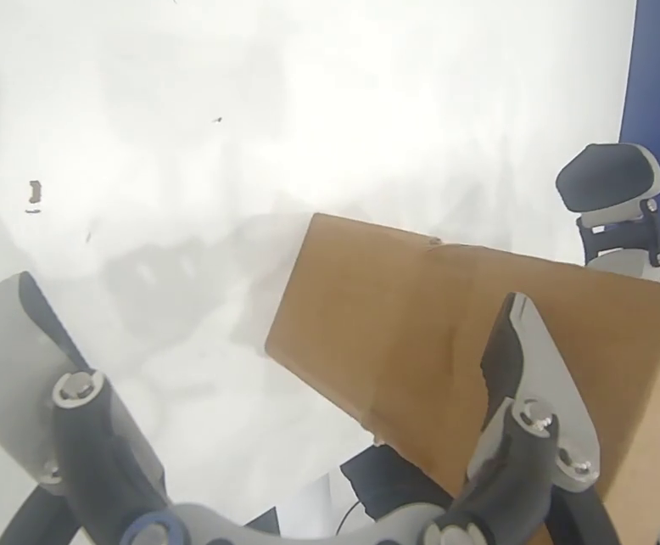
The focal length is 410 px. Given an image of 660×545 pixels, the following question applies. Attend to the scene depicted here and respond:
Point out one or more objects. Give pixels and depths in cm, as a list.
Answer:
- flat carton panel (392, 331): 16.6 cm

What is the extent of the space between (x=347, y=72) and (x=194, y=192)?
4.00 inches

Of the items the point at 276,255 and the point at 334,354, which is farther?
the point at 276,255

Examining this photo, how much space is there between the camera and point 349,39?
0.205 meters

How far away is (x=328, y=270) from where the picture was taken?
0.647 feet

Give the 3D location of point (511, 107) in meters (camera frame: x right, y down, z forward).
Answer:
(0.133, -0.121, 0.301)

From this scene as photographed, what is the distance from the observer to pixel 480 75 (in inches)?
10.72

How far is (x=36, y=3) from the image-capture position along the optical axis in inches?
4.97

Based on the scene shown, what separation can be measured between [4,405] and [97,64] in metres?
0.125

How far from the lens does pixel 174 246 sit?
0.572 ft

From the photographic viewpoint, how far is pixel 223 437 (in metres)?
0.214

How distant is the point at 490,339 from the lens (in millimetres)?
118

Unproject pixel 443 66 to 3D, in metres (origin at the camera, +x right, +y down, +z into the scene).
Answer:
(0.069, -0.125, 0.250)

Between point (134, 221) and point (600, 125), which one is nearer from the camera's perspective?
point (134, 221)

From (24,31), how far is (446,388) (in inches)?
7.47

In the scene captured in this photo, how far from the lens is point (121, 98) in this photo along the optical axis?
14.9 centimetres

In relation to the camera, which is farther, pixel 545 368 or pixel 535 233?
pixel 535 233

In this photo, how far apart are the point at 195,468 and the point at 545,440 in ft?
0.603
